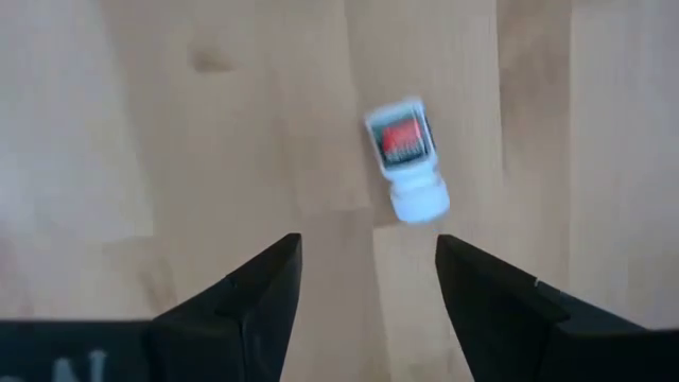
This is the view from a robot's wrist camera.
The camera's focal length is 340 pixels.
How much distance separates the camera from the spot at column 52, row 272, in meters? About 0.227 meters.
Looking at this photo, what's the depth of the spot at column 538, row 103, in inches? Somewhere near 8.6 inches.
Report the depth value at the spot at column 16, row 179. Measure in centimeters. Around 21.4 centimeters.
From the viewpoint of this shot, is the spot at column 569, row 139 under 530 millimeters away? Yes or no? yes
